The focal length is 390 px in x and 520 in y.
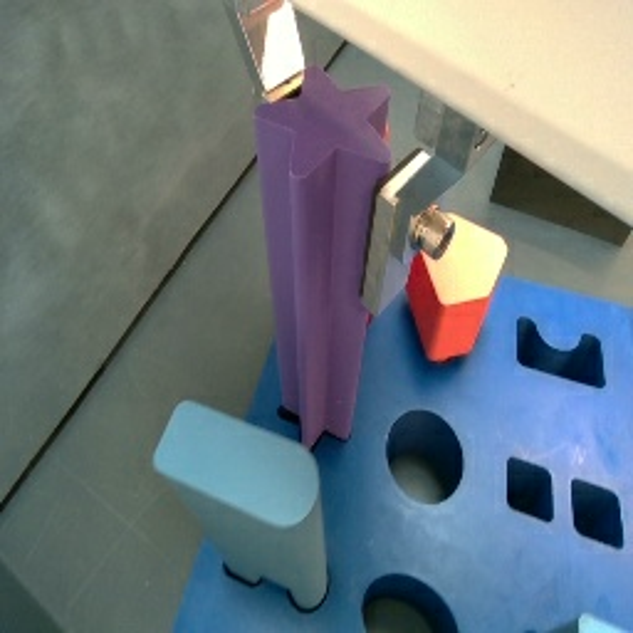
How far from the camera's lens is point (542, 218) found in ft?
1.231

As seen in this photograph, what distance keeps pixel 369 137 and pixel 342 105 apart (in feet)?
0.049

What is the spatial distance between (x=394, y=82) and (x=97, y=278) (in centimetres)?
40.8

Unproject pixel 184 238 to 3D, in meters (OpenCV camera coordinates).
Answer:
(-0.123, -0.060, 0.380)

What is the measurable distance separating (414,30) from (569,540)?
211mm

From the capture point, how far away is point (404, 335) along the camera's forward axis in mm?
261

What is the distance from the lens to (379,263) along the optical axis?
0.403ft

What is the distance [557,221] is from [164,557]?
401 mm

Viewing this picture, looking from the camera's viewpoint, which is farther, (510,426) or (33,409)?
(33,409)

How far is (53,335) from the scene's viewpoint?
303mm

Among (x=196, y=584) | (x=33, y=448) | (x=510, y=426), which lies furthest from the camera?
(x=33, y=448)

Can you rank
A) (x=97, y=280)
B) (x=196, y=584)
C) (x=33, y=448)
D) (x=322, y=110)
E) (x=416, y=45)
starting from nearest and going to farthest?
(x=416, y=45) < (x=322, y=110) < (x=196, y=584) < (x=33, y=448) < (x=97, y=280)

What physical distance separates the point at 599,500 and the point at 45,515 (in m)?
0.353

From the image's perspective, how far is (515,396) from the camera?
234mm

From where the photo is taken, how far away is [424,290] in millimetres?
230

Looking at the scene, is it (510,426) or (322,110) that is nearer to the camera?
(322,110)

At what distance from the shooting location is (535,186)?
36.2cm

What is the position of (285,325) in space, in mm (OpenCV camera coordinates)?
(-11, 2, 175)

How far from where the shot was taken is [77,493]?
0.908ft

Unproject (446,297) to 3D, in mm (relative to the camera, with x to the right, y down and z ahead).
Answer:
(74, -9, 208)

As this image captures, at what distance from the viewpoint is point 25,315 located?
293 millimetres

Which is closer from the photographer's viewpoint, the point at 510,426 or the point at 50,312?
the point at 510,426
